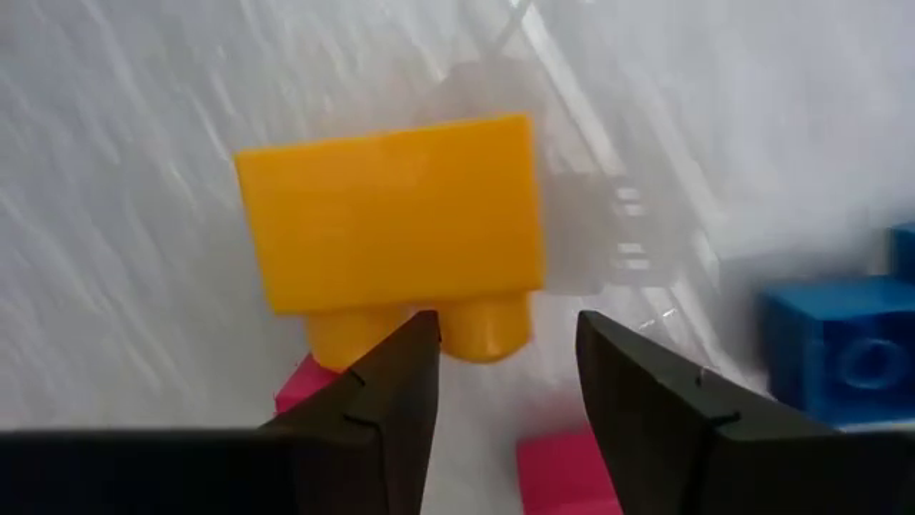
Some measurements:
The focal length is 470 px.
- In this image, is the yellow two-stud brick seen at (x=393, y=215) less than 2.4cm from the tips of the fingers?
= Nope
